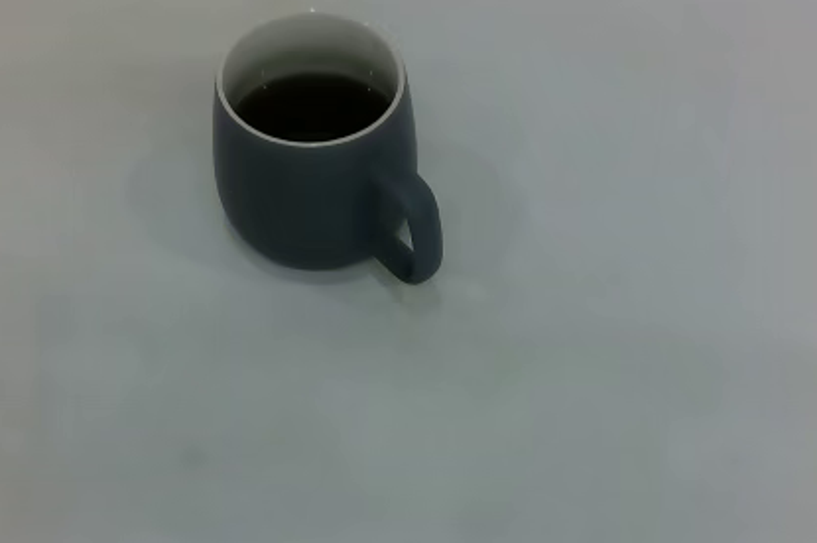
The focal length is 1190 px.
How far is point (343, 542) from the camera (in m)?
0.506
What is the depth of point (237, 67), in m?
0.538
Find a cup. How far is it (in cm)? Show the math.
Position in the image: (298, 191)
Edge pixels: (284, 18), (344, 267)
Size in the image = √((344 - 284)² + (267 - 18)²) = 256 px
Physical size ≈ 11.4 cm
Depth = focal length × physical size / size in the image = 1190 × 11.4 / 256 = 53.0 cm
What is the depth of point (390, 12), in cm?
66.3
